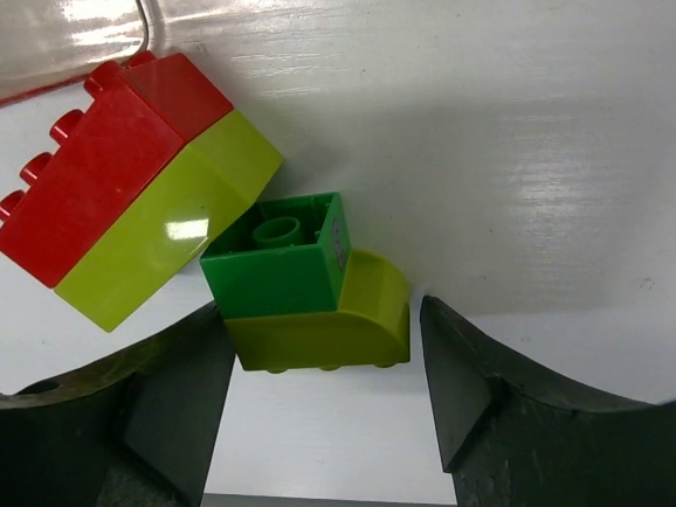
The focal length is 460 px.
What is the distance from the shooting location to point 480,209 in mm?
128

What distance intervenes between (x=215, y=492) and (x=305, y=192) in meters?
0.17

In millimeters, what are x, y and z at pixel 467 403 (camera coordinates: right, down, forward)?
(26, 30, 92)

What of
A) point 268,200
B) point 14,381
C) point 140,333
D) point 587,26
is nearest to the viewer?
point 587,26

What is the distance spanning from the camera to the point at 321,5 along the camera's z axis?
0.353ft

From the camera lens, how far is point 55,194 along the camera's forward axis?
109 millimetres

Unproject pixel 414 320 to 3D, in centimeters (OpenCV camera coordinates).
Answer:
(2.5, 2.2, 15.1)

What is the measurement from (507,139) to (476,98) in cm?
1.4

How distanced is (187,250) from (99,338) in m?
0.09

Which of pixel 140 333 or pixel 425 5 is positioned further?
pixel 140 333

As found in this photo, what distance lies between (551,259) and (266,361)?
8.7 centimetres

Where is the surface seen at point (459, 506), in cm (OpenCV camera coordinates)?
(2.6, 5.5, 9.9)

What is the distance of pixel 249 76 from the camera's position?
118mm

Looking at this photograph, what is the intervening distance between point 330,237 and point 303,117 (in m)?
0.03

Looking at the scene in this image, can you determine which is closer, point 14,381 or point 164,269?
point 164,269

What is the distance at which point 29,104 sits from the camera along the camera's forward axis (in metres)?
0.13

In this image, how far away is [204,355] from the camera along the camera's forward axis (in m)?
0.12

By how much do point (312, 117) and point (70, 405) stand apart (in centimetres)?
8.7

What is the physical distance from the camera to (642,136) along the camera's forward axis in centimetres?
11.2

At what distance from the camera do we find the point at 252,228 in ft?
0.43

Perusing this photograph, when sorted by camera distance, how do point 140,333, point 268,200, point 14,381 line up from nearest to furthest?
point 268,200 < point 140,333 < point 14,381

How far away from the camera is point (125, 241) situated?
0.11 meters

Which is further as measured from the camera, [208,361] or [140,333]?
[140,333]
